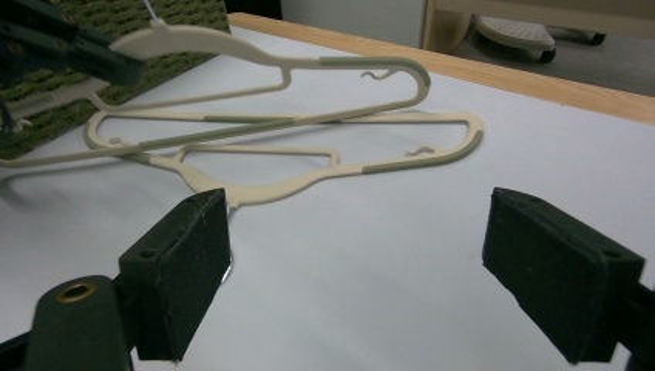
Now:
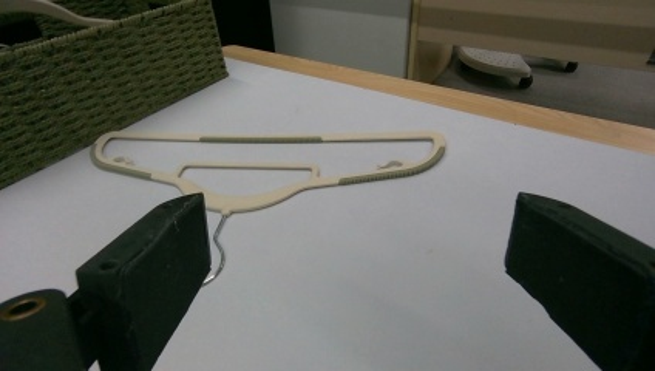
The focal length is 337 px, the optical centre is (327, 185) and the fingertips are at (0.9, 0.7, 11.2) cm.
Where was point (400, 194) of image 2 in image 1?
[433, 185]
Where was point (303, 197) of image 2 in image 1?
[321, 187]
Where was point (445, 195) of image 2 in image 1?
[485, 188]
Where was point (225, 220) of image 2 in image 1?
[234, 213]
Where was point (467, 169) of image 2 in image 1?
[508, 156]
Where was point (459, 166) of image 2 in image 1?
[499, 153]
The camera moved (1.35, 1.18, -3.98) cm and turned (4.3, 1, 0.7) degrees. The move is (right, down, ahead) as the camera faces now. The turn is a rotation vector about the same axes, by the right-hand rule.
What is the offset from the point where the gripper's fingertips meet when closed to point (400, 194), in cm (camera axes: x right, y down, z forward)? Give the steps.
Match in image 1: (433, 185)
Lens distortion: small
With the camera's turn undone = (433, 185) rotated by (-4.3, -1, -0.7) degrees = (427, 209)
Parallax in x = 427 - 400 = 27 px
Pixels from centre = 427 - 327 = 100 px
Depth = (focal length × move right - pixels from centre × move ahead) / parallax = (337 × 1.35 - 100 × (-3.98)) / 27 = (454.95 - (-398)) / 27 = 852.95 / 27 = 31.6 cm
Right of the camera = (x - centre x) × depth / focal length = (400 - 327) × 31.6 / 337 = 6.8 cm
Down from the camera = (y - centre y) × depth / focal length = (194 - 185) × 31.6 / 337 = 0.8 cm
From the fingertips = (right, down, depth) - fingertips = (6.8, 0.8, 31.6) - (0.9, 0.7, 11.2) = (5.9, 0.1, 20.4) cm
Would closing now pinch that exact spot? no
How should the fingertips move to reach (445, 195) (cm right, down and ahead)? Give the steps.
Match in image 1: (485, 188)
Lens distortion: small
With the camera's turn undone = (485, 188) rotated by (-4.3, -1, -0.7) degrees = (479, 211)
Parallax in x = 479 - 445 = 34 px
Pixels from centre = 479 - 327 = 152 px
Depth = (focal length × move right - pixels from centre × move ahead) / parallax = (337 × 1.35 - 152 × (-3.98)) / 34 = (454.95 - (-604.96)) / 34 = 1059.91 / 34 = 31.2 cm
Right of the camera = (x - centre x) × depth / focal length = (445 - 327) × 31.2 / 337 = 10.9 cm
Down from the camera = (y - centre y) × depth / focal length = (195 - 185) × 31.2 / 337 = 0.9 cm
From the fingertips = (right, down, depth) - fingertips = (10.9, 0.9, 31.2) - (0.9, 0.7, 11.2) = (10.0, 0.2, 20.0) cm
Would closing now pinch that exact spot? no
